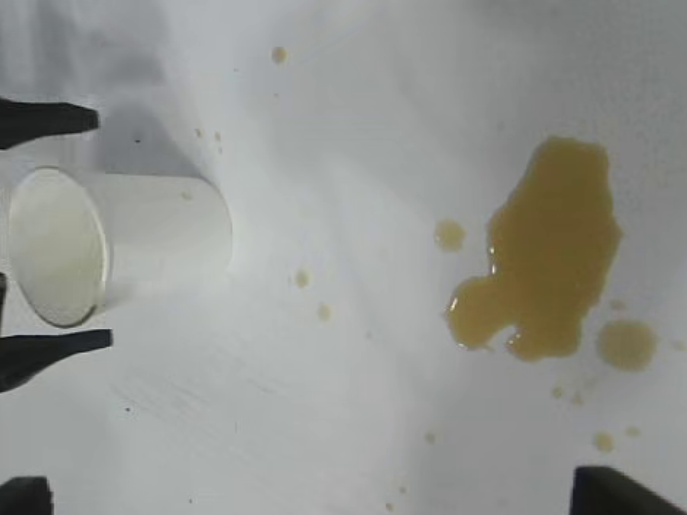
[request] What would a ruler say the cup at x=95, y=240 is, lengthwise in cm? A rough figure will do. Just the number.
[reply] 10
[request] What's farther from the viewpoint: the cup at x=95, y=240 or the stain at x=553, y=234?
[reply] cup
[request] Looking at the cup at x=95, y=240, how wide is it in cm? A rough figure will do. Just the number.
[reply] 5
